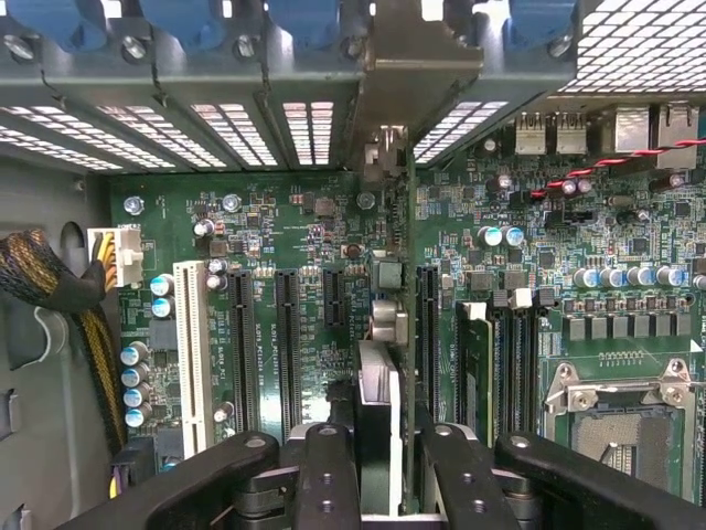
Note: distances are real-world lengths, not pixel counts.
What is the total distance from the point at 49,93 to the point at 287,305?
4.87 inches

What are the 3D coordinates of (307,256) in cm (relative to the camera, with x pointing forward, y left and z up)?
(19.3, 2.0, 0.6)

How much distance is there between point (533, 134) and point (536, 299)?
0.229 feet

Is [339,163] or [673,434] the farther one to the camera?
[673,434]

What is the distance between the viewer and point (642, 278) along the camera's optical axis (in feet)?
0.652

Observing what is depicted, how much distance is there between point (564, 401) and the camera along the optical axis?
0.204 meters

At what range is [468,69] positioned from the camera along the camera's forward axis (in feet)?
0.270

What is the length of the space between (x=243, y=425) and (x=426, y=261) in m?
0.111

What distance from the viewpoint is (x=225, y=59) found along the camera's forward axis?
0.081 metres

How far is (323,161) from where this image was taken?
0.173 metres

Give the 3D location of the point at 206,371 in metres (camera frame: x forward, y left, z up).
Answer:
(0.188, 0.063, -0.044)

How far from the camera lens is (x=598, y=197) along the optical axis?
0.655 ft

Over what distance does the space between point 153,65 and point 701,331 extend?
0.251 metres

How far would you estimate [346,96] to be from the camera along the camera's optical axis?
94 mm

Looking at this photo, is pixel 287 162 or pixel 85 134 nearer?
pixel 85 134

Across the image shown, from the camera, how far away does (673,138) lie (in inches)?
6.72

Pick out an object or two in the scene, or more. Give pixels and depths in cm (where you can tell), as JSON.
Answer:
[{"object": "empty CPU socket", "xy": [622, 413], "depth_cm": 20.6}, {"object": "motherboard", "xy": [275, 220], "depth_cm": 19.1}, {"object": "vented slot covers", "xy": [231, 123], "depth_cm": 11.1}, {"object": "gpu", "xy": [382, 375]}]

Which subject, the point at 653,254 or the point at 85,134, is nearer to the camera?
the point at 85,134
